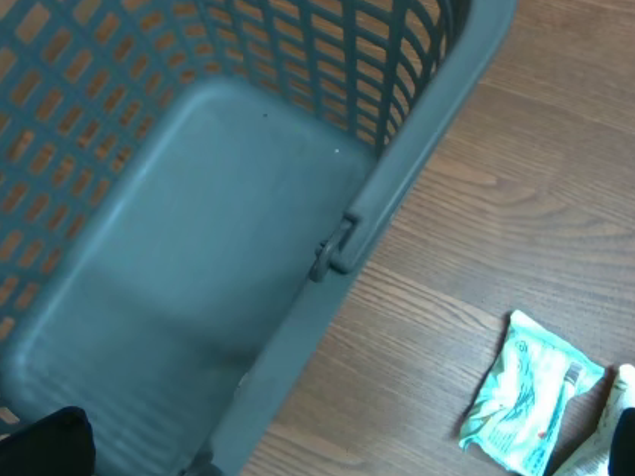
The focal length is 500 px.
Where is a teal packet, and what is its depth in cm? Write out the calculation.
Location: (541, 373)
Edges: (494, 459), (559, 339)
Span in the image = √((559 − 494)² + (459 − 339)²) = 136 px
Real span ≈ 11.4 cm
Distance = focal length × real span ÷ span in the image = 500 × 11.4 ÷ 136 = 41.9 cm
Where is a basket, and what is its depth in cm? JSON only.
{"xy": [143, 151], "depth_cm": 46.9}
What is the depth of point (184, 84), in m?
0.468
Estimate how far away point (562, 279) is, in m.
0.444
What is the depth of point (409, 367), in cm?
44.1
